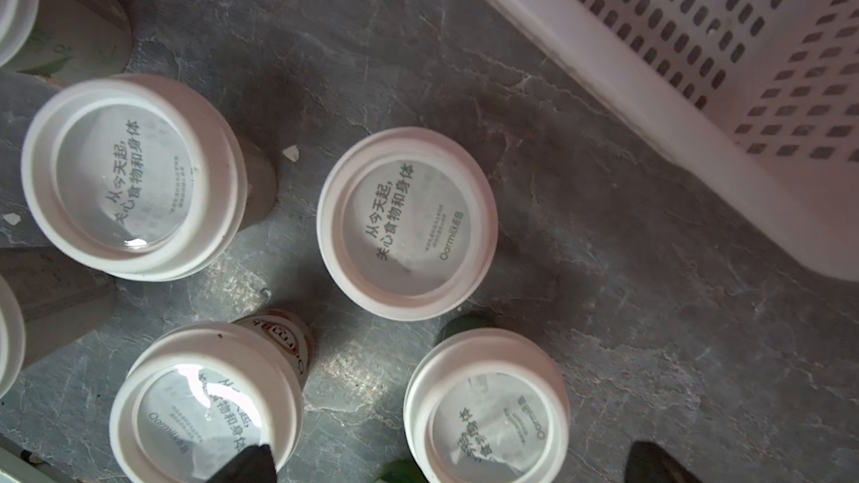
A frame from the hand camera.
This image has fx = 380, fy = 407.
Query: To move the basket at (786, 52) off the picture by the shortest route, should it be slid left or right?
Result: Right.
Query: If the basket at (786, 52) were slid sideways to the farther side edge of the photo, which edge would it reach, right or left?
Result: Left.
